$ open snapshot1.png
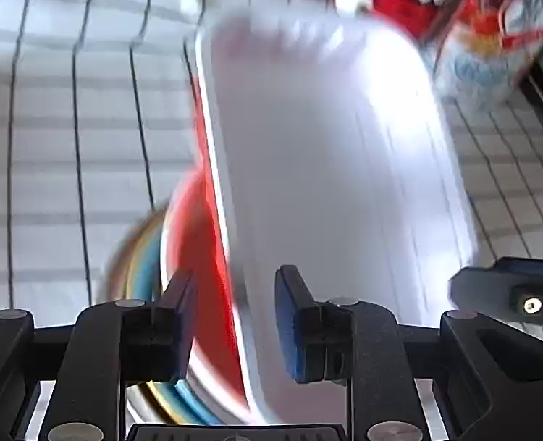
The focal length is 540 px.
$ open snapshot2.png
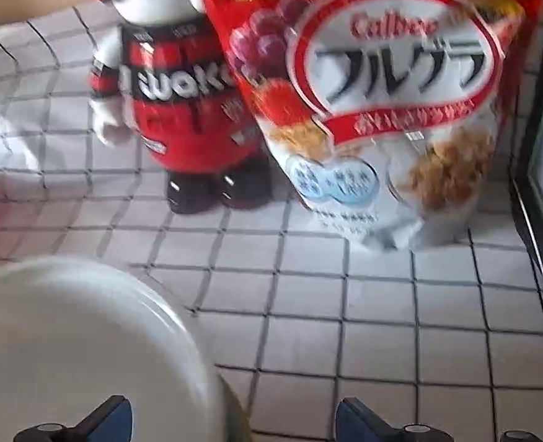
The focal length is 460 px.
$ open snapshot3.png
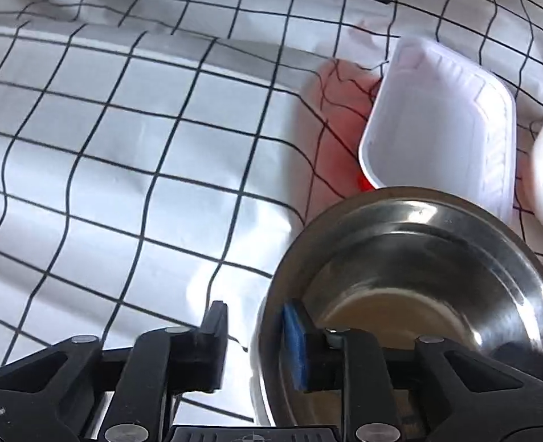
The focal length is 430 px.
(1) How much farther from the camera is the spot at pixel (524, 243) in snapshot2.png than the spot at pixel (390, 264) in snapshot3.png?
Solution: 4.9 inches.
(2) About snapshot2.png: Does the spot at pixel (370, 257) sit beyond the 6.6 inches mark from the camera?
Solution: Yes.
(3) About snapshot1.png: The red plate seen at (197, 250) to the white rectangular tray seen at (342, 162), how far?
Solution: Roughly 2.5 inches.
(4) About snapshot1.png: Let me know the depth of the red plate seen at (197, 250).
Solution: Roughly 8.2 inches.
